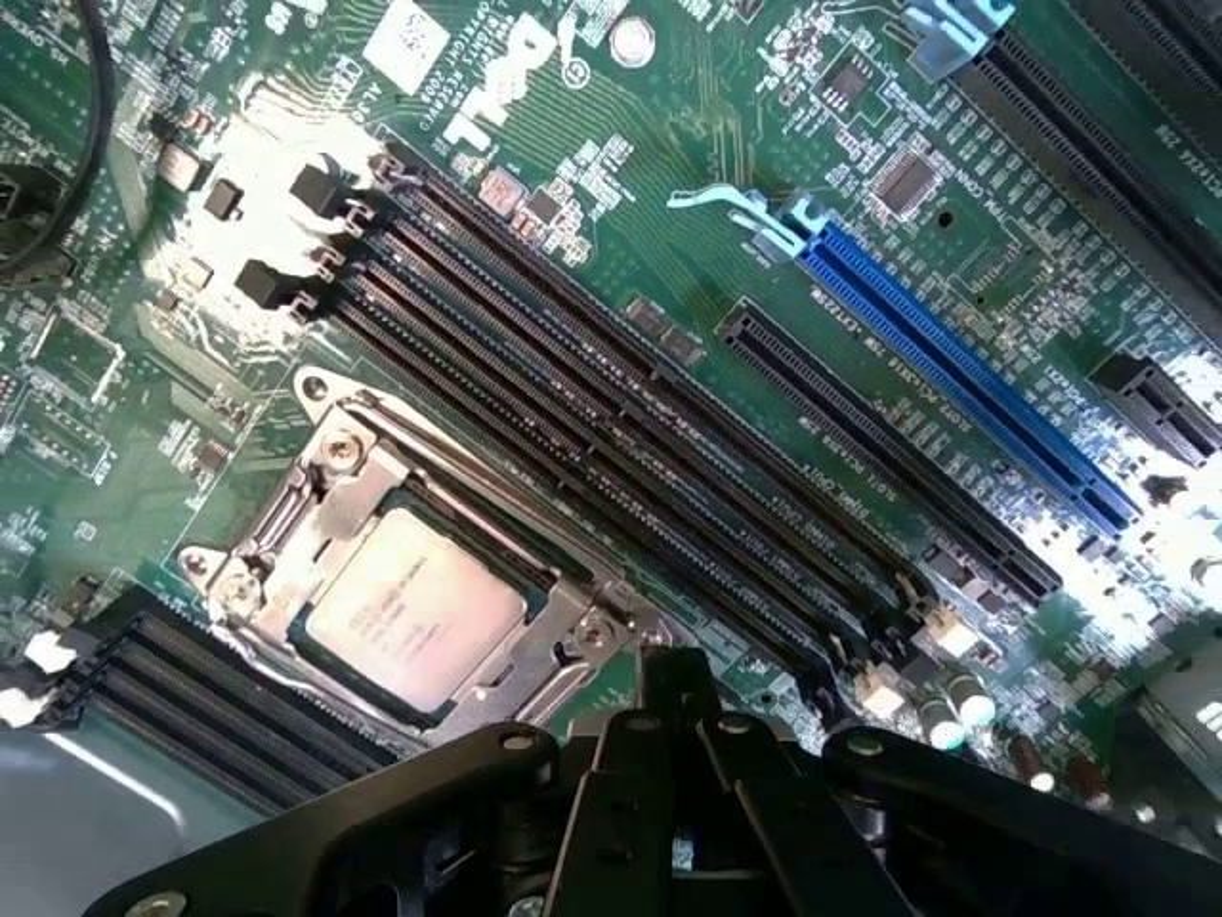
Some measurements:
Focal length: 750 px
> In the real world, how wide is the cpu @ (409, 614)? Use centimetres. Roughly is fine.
4
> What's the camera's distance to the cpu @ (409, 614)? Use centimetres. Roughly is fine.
17
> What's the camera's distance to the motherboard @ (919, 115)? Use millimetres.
135
